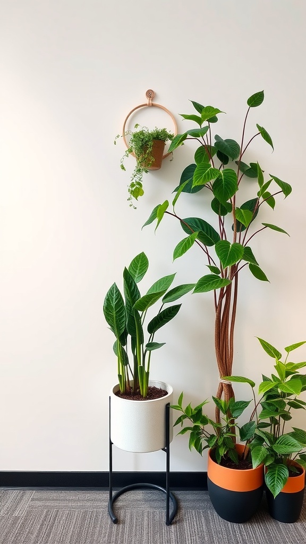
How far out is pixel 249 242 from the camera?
1.84 m

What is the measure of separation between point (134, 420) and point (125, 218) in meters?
0.92

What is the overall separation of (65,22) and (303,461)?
2262 mm

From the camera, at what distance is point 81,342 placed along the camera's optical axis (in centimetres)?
187

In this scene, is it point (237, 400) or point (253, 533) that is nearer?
point (253, 533)

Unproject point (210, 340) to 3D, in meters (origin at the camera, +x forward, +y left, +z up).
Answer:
(1.86, -0.28, -0.34)

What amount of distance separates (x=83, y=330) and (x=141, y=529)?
896 millimetres

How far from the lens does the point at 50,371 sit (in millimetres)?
1882

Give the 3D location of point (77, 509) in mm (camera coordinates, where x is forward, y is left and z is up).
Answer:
(1726, 344, -1087)

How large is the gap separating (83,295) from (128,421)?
2.07 feet

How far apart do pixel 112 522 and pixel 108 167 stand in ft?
5.29

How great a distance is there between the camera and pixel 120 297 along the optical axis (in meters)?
1.59

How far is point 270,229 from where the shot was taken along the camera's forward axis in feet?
6.05

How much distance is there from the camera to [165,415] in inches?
63.7

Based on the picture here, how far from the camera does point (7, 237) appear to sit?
1.86 metres

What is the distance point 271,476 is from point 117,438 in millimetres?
644

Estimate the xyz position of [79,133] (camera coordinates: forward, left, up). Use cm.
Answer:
(182, 36, 67)

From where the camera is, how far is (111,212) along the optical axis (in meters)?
1.84

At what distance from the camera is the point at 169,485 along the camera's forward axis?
167 cm
